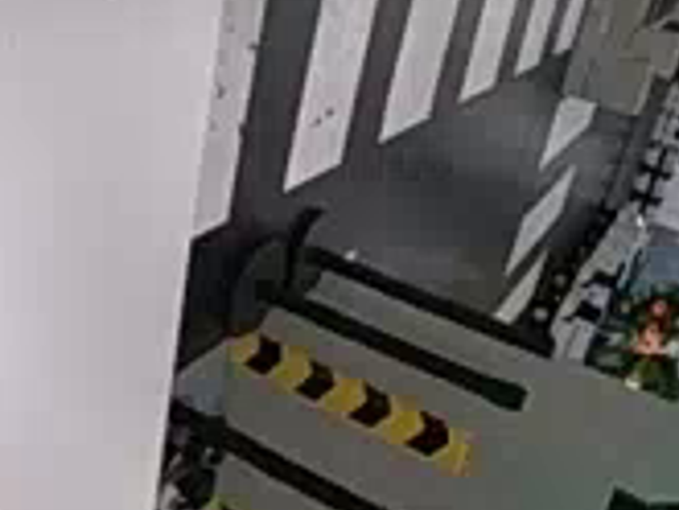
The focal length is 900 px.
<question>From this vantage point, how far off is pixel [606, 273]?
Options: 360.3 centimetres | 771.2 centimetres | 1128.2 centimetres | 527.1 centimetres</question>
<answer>1128.2 centimetres</answer>
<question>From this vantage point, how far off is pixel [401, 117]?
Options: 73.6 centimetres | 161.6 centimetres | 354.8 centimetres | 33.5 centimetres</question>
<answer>354.8 centimetres</answer>
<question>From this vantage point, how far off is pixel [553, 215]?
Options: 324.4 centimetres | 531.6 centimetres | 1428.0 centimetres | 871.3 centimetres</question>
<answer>871.3 centimetres</answer>
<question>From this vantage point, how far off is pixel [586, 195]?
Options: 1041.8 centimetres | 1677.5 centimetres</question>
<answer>1041.8 centimetres</answer>
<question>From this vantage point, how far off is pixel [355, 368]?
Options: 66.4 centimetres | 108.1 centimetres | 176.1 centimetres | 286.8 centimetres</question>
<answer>286.8 centimetres</answer>
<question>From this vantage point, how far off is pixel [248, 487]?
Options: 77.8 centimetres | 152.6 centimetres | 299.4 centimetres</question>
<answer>299.4 centimetres</answer>
